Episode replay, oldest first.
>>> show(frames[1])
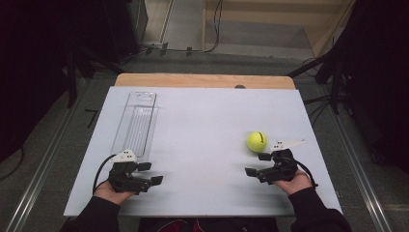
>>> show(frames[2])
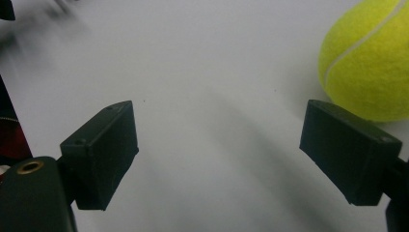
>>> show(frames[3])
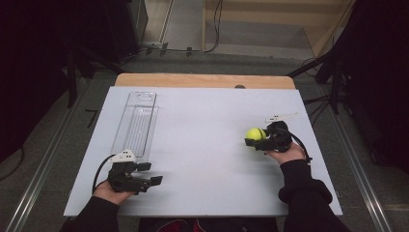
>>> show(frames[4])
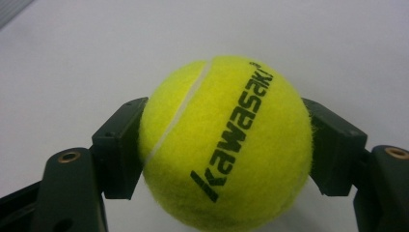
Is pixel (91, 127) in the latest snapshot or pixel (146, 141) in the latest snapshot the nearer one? Pixel (146, 141) in the latest snapshot.
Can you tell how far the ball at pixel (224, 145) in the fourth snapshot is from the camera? 65 millimeters.
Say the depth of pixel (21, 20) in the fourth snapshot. 277 millimeters.
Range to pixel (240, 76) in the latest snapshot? 72 millimeters.
